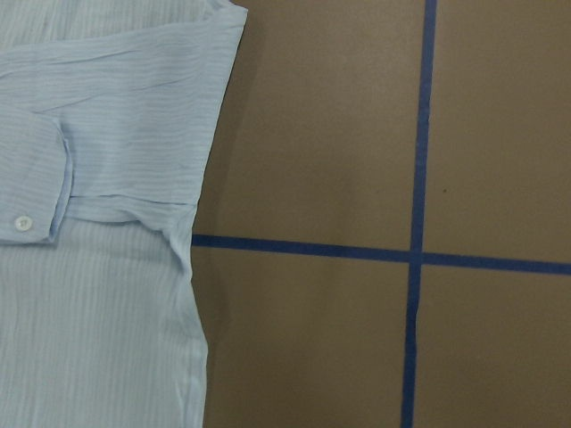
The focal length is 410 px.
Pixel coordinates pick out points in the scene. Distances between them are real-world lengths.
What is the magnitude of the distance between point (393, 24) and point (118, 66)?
0.780ft

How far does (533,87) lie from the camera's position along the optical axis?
13.68 inches

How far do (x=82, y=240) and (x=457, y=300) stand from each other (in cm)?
30.6

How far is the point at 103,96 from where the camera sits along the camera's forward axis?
34.7 cm

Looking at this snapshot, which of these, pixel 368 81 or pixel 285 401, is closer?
pixel 285 401

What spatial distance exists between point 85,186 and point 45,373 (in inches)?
5.98

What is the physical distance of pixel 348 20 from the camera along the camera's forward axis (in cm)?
35.4

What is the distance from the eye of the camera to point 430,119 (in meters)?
0.345

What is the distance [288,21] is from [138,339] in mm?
292

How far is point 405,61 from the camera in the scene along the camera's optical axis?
35.0 cm

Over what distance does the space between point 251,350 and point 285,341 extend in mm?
29

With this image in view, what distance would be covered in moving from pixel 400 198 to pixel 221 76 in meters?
0.178

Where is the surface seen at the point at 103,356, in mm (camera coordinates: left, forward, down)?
(145, 328, 114)

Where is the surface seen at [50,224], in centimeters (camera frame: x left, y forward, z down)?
(19.1, 33.3, 0.9)

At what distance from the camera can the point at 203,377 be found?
32.6 centimetres

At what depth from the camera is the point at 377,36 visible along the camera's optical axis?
352 millimetres

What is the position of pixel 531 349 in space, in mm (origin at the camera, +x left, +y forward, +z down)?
(-195, 329, 109)

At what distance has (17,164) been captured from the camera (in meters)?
0.339

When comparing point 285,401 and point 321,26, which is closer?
point 285,401

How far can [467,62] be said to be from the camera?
1.147 feet
